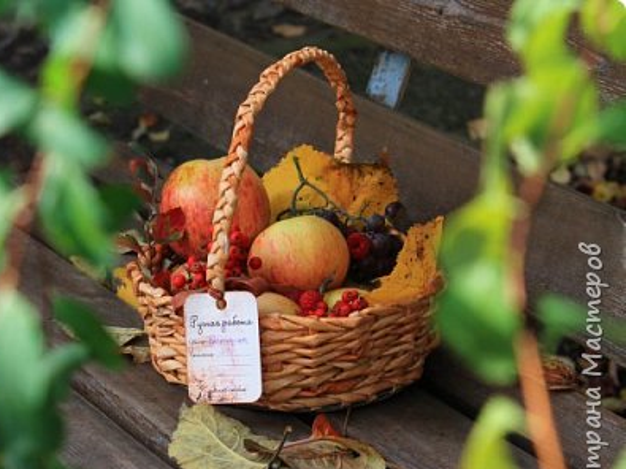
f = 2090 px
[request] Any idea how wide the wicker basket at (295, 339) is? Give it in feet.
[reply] 0.7 ft
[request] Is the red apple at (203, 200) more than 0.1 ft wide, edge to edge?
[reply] Yes
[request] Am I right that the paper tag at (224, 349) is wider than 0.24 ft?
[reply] No
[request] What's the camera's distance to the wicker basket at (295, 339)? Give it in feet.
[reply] 4.4 ft
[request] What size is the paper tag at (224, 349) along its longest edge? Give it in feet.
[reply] 0.2 ft
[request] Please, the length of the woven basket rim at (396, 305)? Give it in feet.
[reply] 0.6 ft
